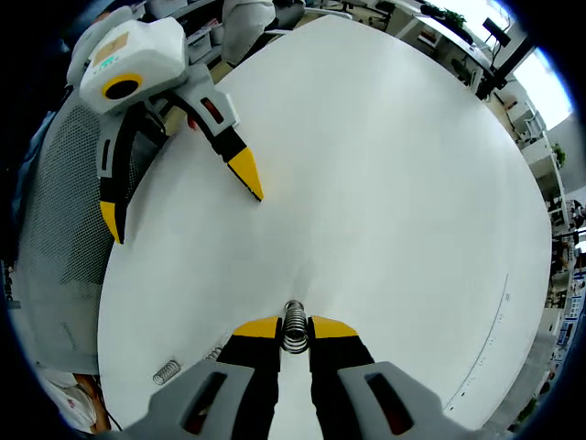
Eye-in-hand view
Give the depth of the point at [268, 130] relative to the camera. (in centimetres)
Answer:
18.9
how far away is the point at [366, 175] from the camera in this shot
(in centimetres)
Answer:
18.7
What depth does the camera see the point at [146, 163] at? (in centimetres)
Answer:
17.9
